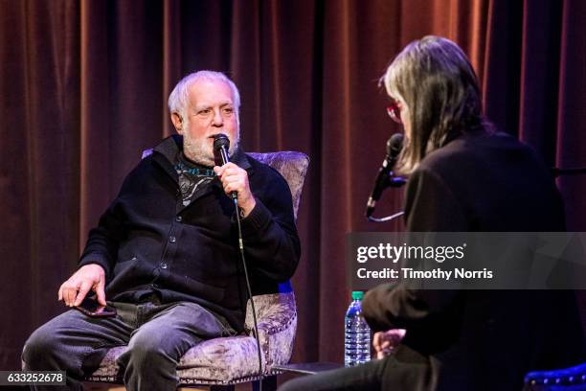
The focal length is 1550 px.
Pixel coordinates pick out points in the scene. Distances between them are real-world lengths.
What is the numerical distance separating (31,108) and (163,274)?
8.04 feet

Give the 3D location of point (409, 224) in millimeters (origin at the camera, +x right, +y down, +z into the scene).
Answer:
(254, 64, 3391)

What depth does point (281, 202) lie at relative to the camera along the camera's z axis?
230 inches

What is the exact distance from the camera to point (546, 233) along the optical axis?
347 cm

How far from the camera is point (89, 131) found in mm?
7678

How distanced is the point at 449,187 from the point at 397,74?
0.46 metres

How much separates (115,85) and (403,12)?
1.64m

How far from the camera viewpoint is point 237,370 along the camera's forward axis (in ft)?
16.7

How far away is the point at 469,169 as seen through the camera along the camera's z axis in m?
3.31

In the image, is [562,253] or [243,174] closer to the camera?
[562,253]

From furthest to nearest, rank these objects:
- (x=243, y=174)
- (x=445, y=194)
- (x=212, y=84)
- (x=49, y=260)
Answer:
(x=49, y=260) > (x=212, y=84) > (x=243, y=174) > (x=445, y=194)

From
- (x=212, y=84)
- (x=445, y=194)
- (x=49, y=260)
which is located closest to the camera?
(x=445, y=194)

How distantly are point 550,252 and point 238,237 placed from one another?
2.24 meters

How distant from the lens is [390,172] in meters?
3.87

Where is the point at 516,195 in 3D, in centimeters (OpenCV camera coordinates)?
(48, 0, 335)

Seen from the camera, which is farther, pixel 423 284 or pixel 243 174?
pixel 243 174

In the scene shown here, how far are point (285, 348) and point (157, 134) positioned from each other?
8.66 ft

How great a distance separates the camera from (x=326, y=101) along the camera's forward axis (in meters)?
7.48

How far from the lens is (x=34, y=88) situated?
774 cm

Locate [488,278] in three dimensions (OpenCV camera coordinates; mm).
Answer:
(418, 177, 3316)

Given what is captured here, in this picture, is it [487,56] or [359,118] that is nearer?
[487,56]

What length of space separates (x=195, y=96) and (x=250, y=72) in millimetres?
1492

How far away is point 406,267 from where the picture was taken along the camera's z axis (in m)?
3.41
